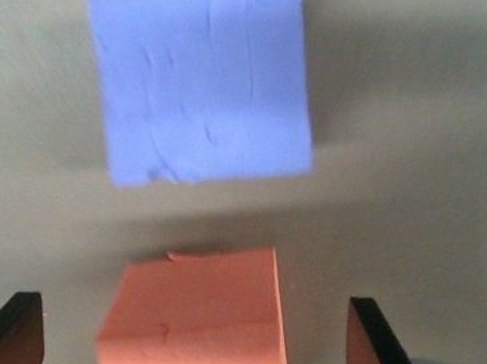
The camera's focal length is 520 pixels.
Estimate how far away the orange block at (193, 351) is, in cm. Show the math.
Real span ≈ 5.8 cm
Edge pixels: (98, 358), (284, 346)
Apparent span = √((284 − 98)² + (358 − 346)²) = 186 px
Depth = focal length × real span ÷ apparent span = 520 × 5.8 ÷ 186 = 16.2 cm
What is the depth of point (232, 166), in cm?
15.4
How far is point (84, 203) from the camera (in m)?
0.22
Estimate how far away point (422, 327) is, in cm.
22.3
